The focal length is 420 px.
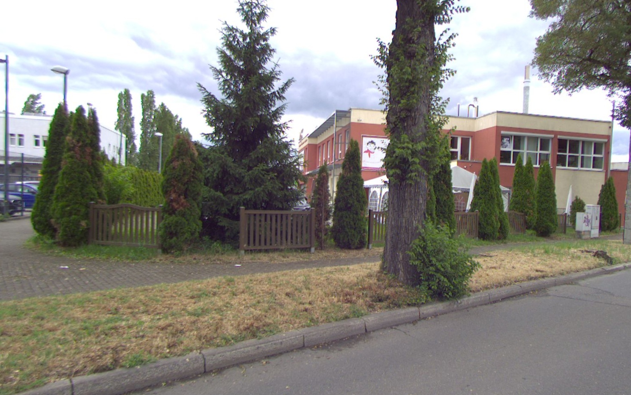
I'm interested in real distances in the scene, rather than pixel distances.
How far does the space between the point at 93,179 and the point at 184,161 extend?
2788 mm

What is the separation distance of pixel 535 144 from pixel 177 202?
2470 centimetres

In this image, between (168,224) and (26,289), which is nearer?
(26,289)

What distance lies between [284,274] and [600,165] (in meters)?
28.3

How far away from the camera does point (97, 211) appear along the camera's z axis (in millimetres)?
10531

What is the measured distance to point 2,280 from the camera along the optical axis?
6965 mm

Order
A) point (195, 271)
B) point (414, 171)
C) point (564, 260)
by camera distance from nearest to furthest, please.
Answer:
point (414, 171)
point (195, 271)
point (564, 260)

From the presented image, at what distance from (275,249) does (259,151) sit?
8.25ft

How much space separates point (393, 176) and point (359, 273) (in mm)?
1696

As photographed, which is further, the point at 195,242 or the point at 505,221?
the point at 505,221

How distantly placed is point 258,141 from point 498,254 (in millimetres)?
7308

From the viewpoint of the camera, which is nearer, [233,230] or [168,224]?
[168,224]

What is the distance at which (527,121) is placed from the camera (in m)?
26.3

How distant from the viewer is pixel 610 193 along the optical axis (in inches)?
940

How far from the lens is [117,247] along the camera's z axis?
9861mm

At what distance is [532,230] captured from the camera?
19651 millimetres

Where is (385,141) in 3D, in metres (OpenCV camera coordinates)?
(1.12, -0.86, 6.73)

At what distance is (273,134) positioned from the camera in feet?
36.0

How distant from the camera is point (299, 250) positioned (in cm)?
1059

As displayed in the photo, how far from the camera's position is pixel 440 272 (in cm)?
638

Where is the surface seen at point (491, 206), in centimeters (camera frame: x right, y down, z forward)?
(662, 35, 1568)

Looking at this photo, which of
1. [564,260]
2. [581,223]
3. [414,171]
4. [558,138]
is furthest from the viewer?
[558,138]

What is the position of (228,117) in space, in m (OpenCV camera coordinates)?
(-2.30, -2.06, 11.54)
